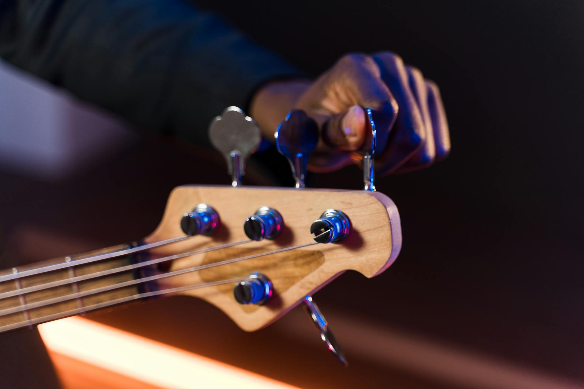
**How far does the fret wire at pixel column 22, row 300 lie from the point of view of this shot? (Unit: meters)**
Approximately 0.546 m.

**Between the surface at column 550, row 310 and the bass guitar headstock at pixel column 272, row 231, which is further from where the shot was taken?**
The surface at column 550, row 310.

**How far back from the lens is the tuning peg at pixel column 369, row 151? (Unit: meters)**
Approximately 0.471 m.

